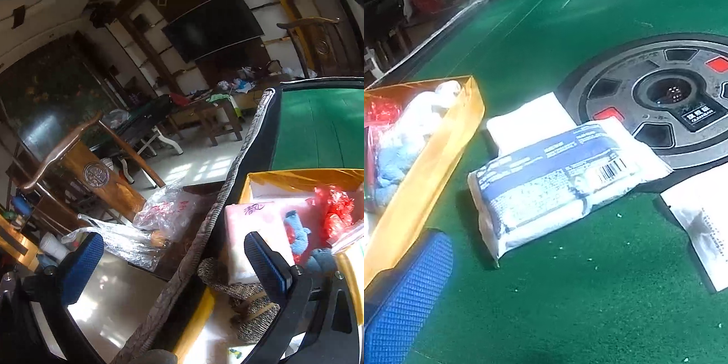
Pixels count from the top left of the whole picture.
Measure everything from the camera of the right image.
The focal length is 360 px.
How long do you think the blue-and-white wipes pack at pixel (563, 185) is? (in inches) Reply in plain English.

In real life, the blue-and-white wipes pack at pixel (563, 185) is about 4.9in long.

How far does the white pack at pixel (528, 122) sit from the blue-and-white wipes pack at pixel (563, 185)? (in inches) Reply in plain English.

From the blue-and-white wipes pack at pixel (563, 185) to the white pack at pixel (528, 122) it is 4.2in.

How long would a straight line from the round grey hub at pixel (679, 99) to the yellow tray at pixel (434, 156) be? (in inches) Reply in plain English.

The segment joining the round grey hub at pixel (679, 99) and the yellow tray at pixel (434, 156) has a length of 8.3in.

